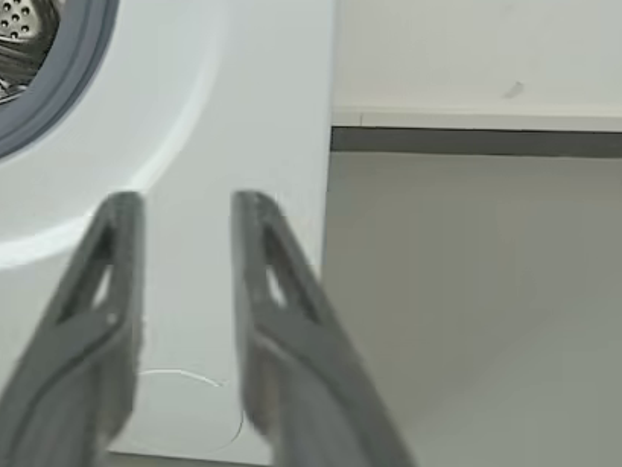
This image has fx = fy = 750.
As far as I can tell, the point at (203, 250) is 537 mm from the camera.
Ranking the point at (577, 224) and the point at (117, 108) by depth, the farther comes out as the point at (577, 224).
Measured in 3D, the distance from the point at (321, 73) to the point at (577, 224) is 691 mm.
The depth of the point at (321, 73) is 455 mm.
